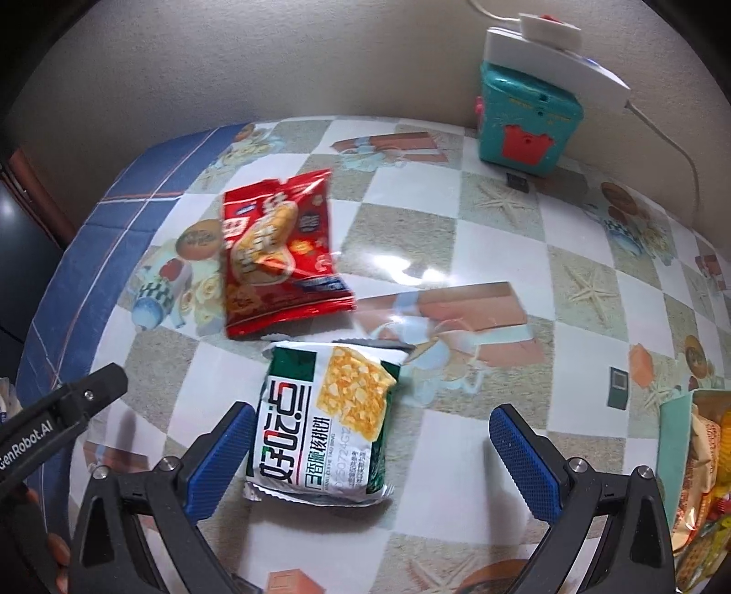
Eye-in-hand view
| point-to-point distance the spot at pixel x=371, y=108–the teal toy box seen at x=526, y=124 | 17 cm |
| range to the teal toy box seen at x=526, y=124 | 15 cm |
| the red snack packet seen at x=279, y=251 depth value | 13 cm |
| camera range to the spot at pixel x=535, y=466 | 7 cm |
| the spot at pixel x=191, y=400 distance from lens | 13 cm |
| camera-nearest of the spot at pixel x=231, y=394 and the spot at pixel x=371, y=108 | the spot at pixel x=231, y=394 |
